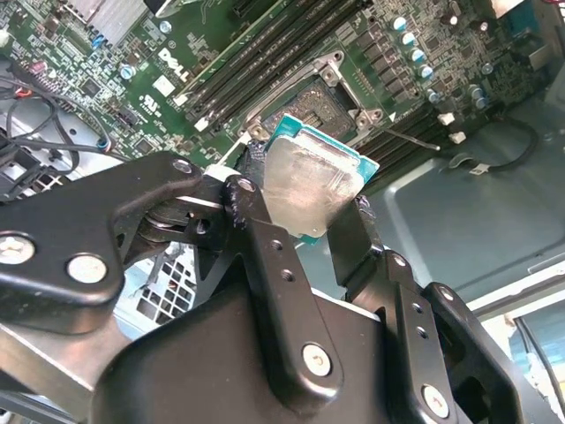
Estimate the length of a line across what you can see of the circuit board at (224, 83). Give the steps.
Physical size: about 37.9 cm
Opposite edges: (48, 83), (542, 83)
Size in pixels = 542 - 48 = 494 px
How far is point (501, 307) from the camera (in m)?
0.185
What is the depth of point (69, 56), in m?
0.257
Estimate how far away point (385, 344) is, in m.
0.083
